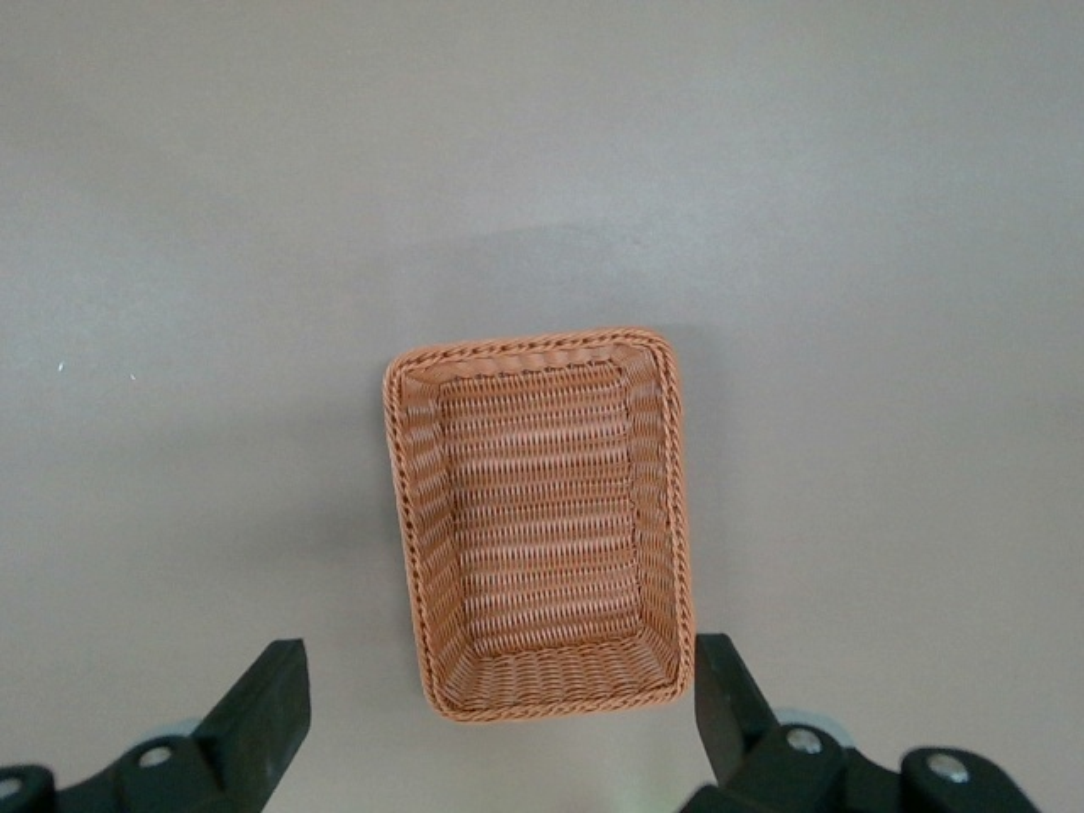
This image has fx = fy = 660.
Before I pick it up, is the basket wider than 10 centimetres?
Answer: Yep.
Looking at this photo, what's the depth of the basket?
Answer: Around 59.7 centimetres.
